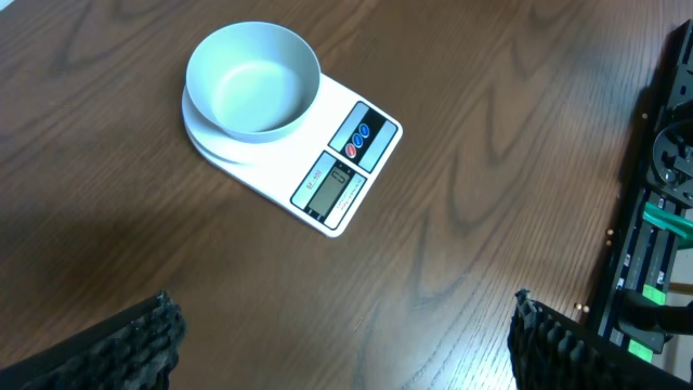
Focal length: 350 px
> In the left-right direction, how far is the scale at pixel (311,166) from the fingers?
left 0.040m
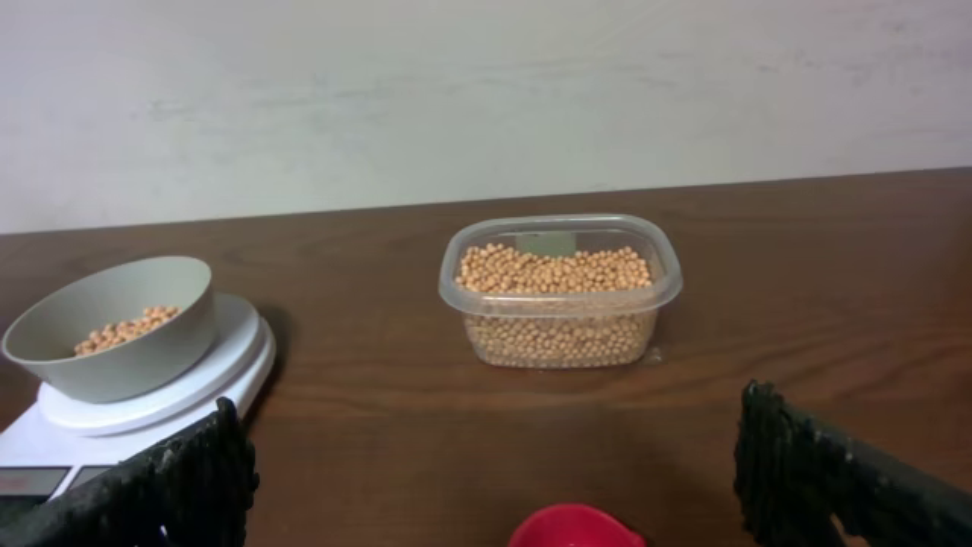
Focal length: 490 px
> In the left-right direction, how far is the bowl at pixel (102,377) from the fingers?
left 0.222m
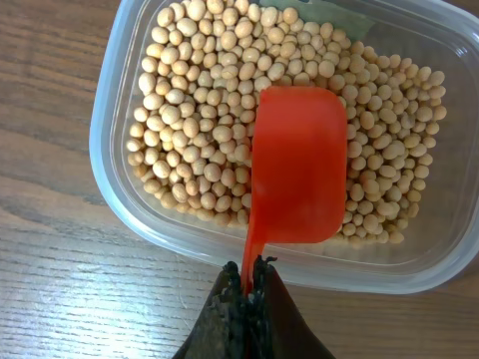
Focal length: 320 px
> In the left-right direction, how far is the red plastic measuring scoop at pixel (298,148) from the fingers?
right 0.020m
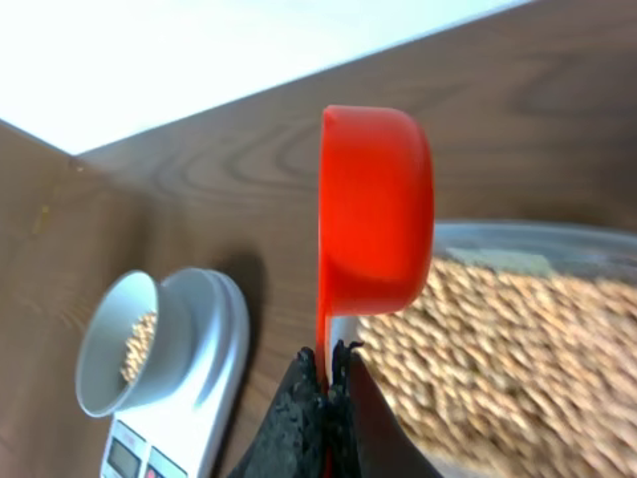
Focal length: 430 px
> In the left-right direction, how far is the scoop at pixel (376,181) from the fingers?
right 0.014m
